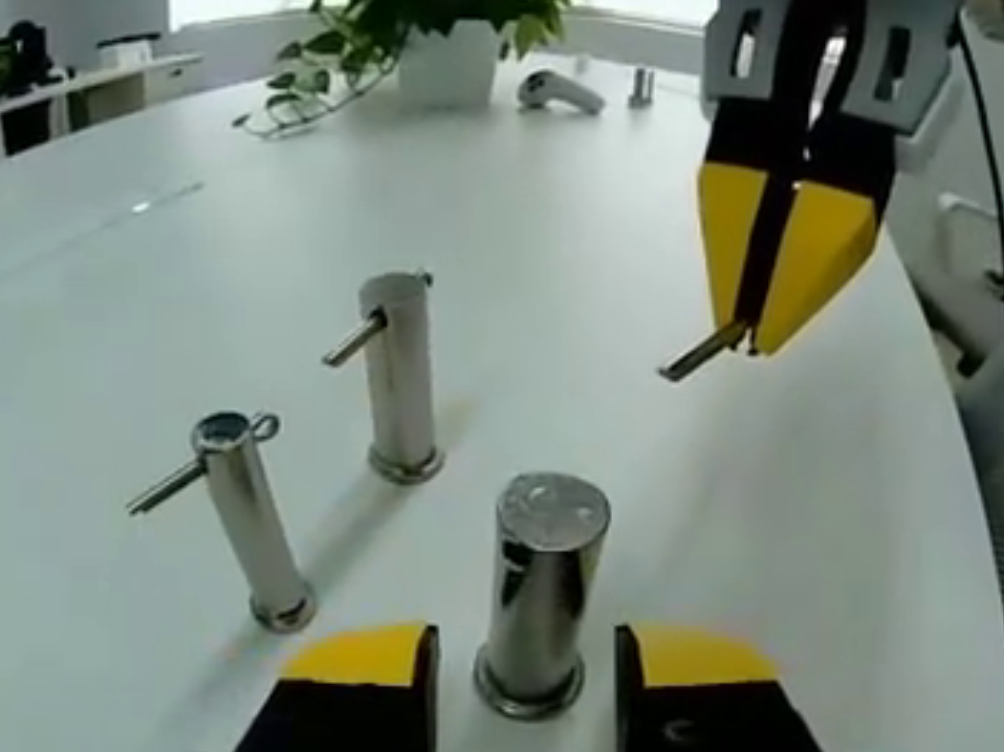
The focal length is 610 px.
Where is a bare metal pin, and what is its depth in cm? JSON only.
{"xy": [543, 581], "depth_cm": 10.1}
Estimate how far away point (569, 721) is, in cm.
12.8
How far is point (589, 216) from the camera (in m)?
0.425
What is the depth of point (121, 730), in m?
0.107
